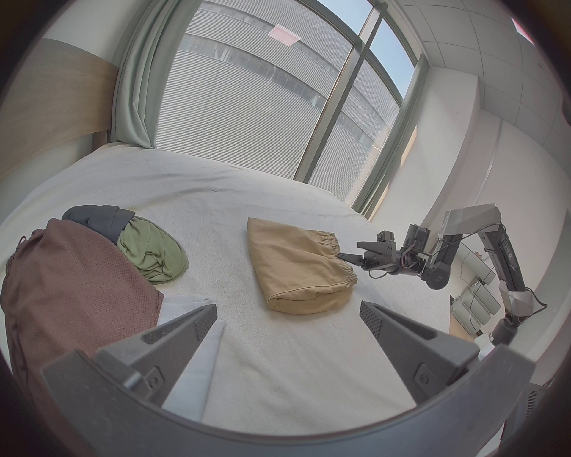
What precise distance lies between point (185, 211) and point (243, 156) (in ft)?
3.192

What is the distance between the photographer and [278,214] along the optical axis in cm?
58.0

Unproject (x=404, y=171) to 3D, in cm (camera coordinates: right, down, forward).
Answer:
(153.4, -74.1, 161.5)

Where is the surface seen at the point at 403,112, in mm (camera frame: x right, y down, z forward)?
(1501, -1474, 1347)

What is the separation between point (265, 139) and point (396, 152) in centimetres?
163.9

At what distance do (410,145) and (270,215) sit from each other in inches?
86.93

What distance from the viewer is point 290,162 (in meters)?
1.423

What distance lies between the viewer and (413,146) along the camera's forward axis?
1.473 metres

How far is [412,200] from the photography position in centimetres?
154.7

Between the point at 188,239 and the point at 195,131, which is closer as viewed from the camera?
the point at 188,239

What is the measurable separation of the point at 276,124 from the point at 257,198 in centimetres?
90.1

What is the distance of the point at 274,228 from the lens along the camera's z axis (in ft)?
1.262

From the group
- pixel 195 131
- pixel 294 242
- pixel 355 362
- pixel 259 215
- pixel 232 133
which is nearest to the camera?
pixel 355 362

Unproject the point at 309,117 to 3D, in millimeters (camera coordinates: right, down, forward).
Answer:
(219, -1024, 1224)

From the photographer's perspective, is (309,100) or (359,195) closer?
(309,100)

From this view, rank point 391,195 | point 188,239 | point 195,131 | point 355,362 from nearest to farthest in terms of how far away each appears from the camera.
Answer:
point 355,362 → point 188,239 → point 195,131 → point 391,195

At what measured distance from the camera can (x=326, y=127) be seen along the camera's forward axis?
4.012ft

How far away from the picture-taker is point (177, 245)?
0.240 metres

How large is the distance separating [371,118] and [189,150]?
1.841m

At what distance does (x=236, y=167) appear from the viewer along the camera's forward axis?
0.995 m

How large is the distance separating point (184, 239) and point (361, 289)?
1.487ft

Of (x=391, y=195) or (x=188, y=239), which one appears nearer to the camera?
(x=188, y=239)

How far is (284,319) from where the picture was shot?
235mm
